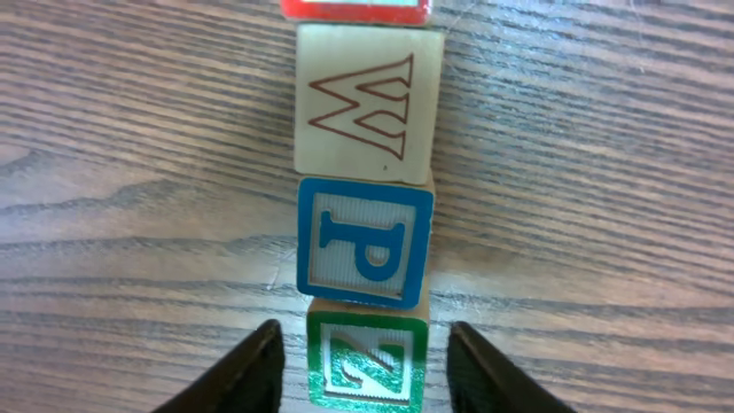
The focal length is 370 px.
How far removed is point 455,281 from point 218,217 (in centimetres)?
7.9

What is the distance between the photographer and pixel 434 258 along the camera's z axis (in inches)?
4.56

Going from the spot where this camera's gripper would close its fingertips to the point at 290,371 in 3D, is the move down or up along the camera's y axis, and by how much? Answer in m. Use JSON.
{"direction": "down", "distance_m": 0.026}

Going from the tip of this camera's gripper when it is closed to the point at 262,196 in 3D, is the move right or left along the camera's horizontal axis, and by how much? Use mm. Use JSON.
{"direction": "left", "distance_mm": 32}

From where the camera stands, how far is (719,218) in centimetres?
10.1

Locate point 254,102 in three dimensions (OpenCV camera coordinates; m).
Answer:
(-0.032, -0.030, 0.109)

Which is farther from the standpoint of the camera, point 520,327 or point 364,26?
point 520,327

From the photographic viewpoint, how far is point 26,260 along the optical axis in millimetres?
137

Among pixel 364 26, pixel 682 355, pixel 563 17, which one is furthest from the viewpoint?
pixel 682 355

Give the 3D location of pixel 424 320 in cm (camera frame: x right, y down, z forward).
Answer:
(1.5, 2.8, 8.9)

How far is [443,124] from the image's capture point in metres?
0.104

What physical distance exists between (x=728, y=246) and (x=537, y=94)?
0.069m

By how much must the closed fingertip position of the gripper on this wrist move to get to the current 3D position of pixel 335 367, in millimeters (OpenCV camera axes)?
(-7, 8, 2)

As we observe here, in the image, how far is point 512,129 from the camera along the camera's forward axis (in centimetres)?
10.1

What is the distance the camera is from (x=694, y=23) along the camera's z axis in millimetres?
89

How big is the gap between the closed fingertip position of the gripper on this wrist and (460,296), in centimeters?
3.9

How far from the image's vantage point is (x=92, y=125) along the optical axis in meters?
0.117

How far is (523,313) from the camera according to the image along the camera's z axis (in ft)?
0.385

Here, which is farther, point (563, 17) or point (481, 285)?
point (481, 285)

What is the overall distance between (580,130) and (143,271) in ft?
0.483

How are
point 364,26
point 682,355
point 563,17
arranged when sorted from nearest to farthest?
point 364,26, point 563,17, point 682,355

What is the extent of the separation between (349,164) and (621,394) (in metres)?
0.120

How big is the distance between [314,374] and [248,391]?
3.3 cm

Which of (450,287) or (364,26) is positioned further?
(450,287)

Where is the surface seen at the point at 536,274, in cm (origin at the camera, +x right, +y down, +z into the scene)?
(5.3, 2.1, 11.3)

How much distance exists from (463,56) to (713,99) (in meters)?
0.063

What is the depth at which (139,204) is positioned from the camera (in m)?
0.124
